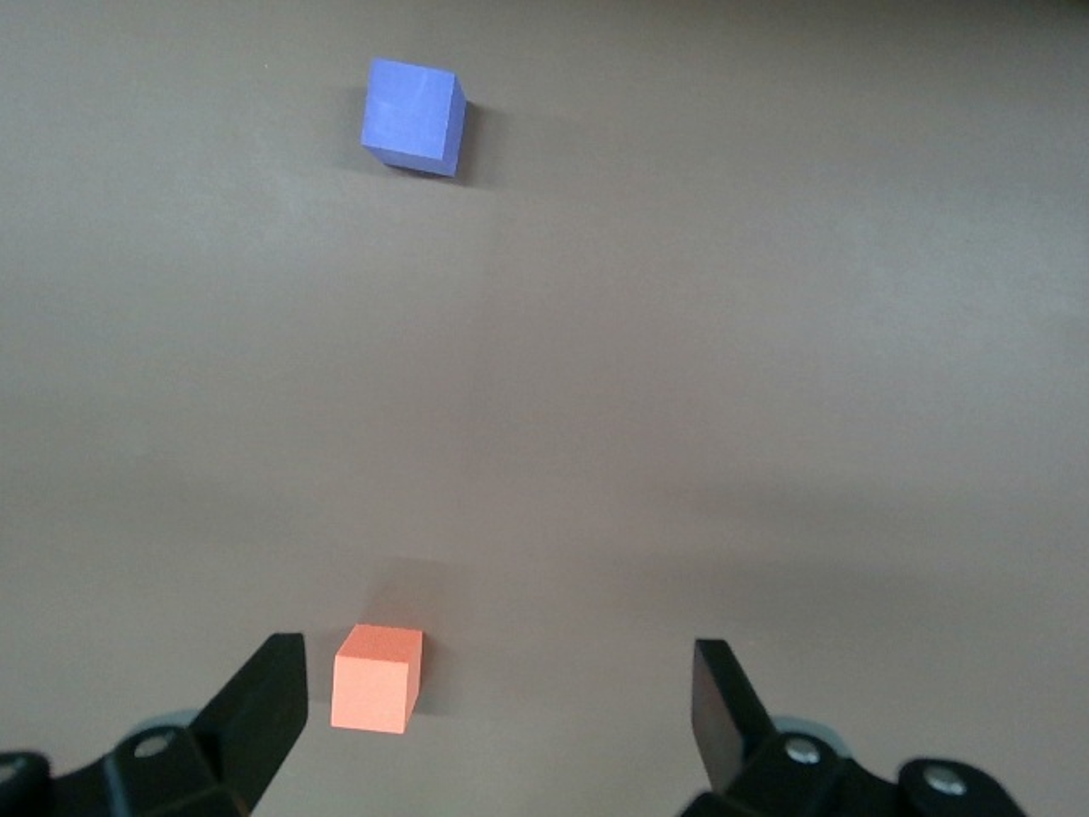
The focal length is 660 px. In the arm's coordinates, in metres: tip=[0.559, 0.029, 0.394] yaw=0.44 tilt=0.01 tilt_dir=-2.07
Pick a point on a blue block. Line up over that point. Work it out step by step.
Blue block: pixel (414, 118)
Where the gripper would land: (537, 423)
Error right in the picture ~ -0.081 m
Error up in the picture ~ 0.228 m
Picture right, in the arm's axes = (cos(yaw), sin(yaw)) = (cos(0.44), sin(0.44)) = (0.905, 0.426)
Picture up, in the arm's axes = (-sin(yaw), cos(yaw)) = (-0.426, 0.905)
Move = error right * picture right + error up * picture up = -0.081 * (0.905, 0.426) + 0.228 * (-0.426, 0.905) = (-0.170, 0.172) m
New position = tip + move = (0.559, 0.029) + (-0.170, 0.172) = (0.389, 0.201) m
Length of the move = sqrt((-0.170)**2 + 0.172**2) = 0.242 m
Lined up already (within 0.02 m)? 0.242 >= 0.02, so no
